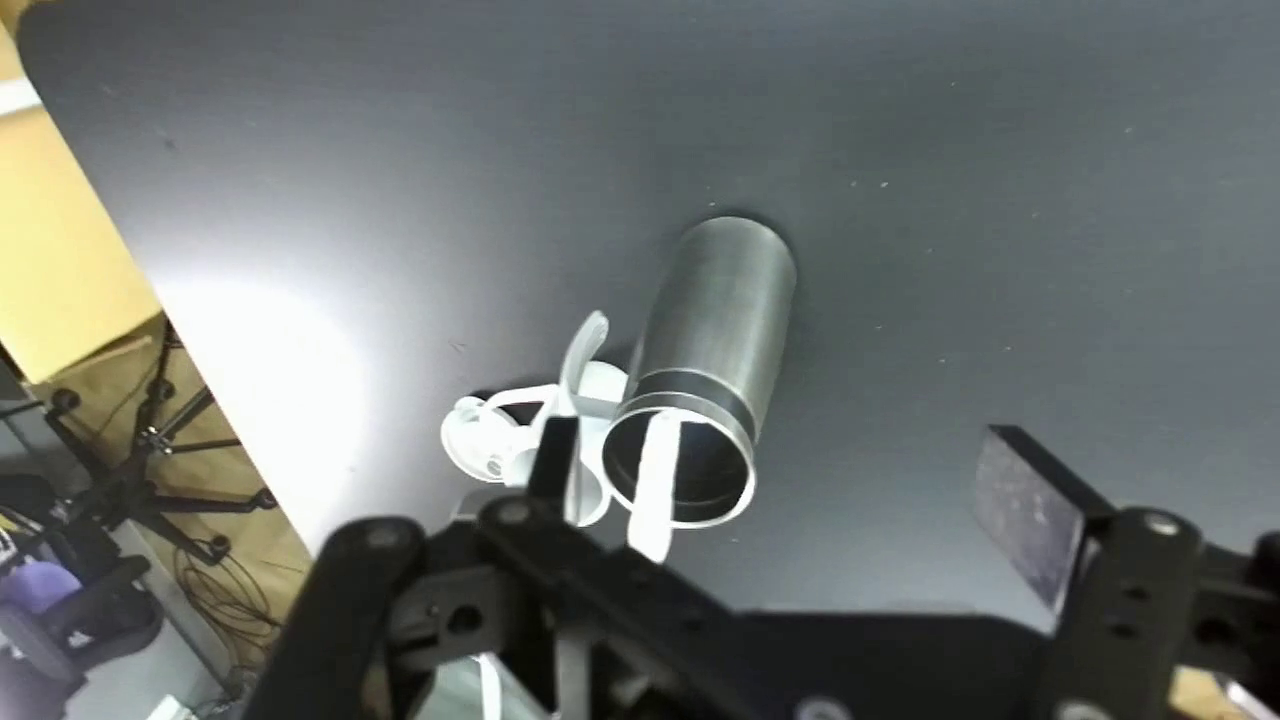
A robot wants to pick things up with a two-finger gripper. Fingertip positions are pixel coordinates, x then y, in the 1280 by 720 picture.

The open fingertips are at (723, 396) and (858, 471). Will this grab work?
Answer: No

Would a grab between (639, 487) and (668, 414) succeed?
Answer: No

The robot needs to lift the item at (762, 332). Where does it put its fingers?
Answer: [[580, 386], [679, 486]]

